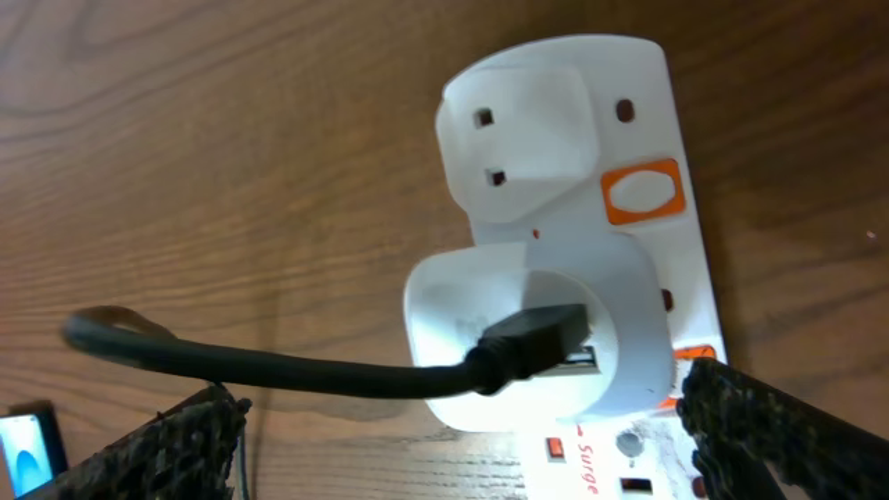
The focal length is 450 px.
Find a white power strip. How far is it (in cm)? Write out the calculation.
Location: (557, 124)
Edge pixels: (405, 311), (703, 251)
Size in pixels = √((703 − 405)² + (311 − 251)²) = 304 px
True size ≈ 8.6 cm
Distance = focal length × true size ÷ size in pixels = 450 × 8.6 ÷ 304 = 12.7 cm
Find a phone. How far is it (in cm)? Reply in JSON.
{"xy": [35, 459], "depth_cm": 32.8}
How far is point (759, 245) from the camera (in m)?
0.137
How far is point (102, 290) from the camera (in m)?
0.285
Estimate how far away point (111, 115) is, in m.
0.263
